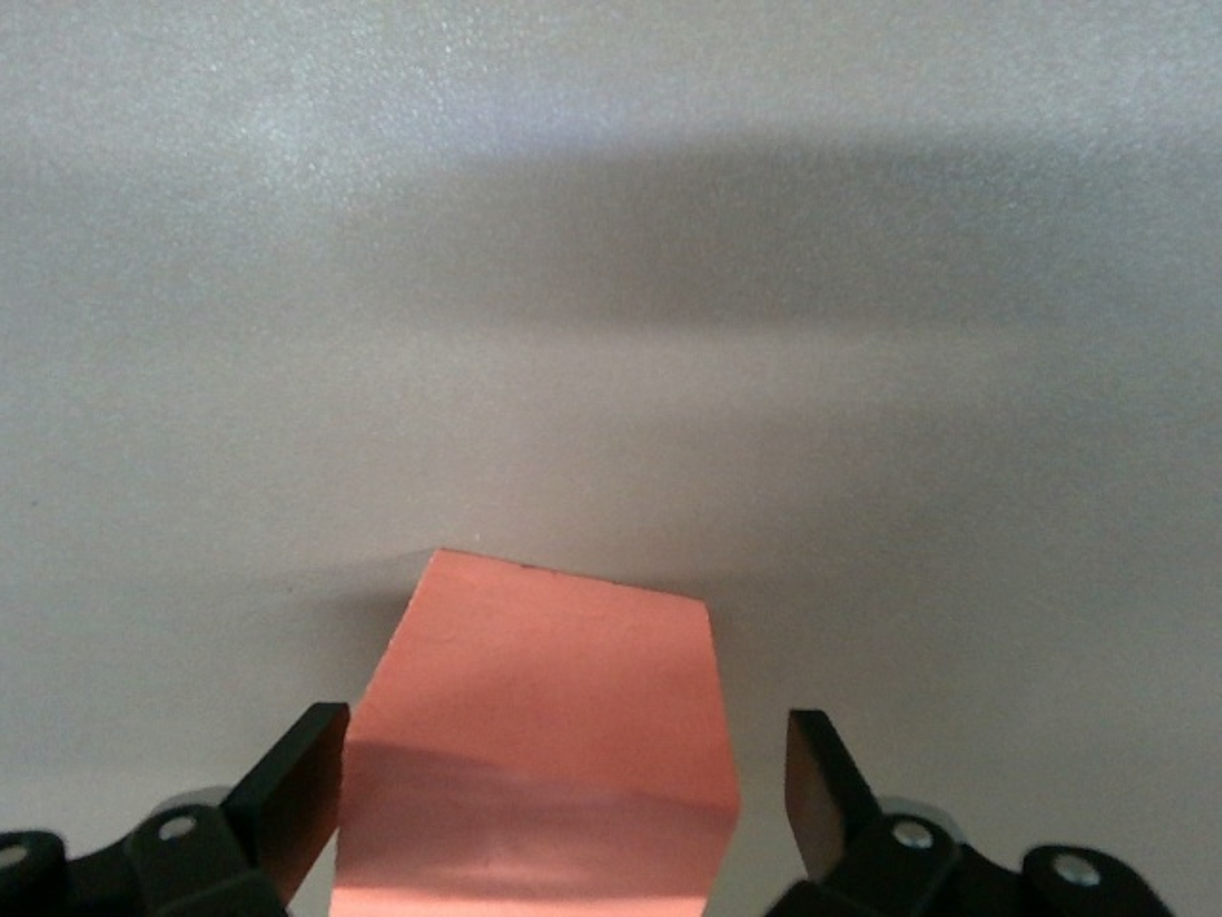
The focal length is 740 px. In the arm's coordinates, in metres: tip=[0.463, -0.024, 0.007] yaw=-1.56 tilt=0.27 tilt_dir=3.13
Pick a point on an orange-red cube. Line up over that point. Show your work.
Orange-red cube: at (543, 736)
Going straight down, the gripper lands at: (574, 699)
Error right in the picture: about -0.001 m
Error up in the picture: about 0.034 m, ignoring height (the point only appears below the landing spot because of the viewpoint)
Picture right, in the arm's axes = (cos(yaw), sin(yaw)) = (cos(-1.56), sin(-1.56)) = (0.011, -1.000)
Picture up, in the arm's axes = (-sin(yaw), cos(yaw)) = (1.000, 0.011)
Move = error right * picture right + error up * picture up = -0.001 * (0.011, -1.000) + 0.034 * (1.000, 0.011) = (0.034, 0.001) m
New position = tip + move = (0.463, -0.024) + (0.034, 0.001) = (0.497, -0.023) m
Distance to move = sqrt(0.034^2 + 0.001^2) = 0.034 m
Lined up before the move (within 0.02 m)? 0.034 >= 0.02, so no
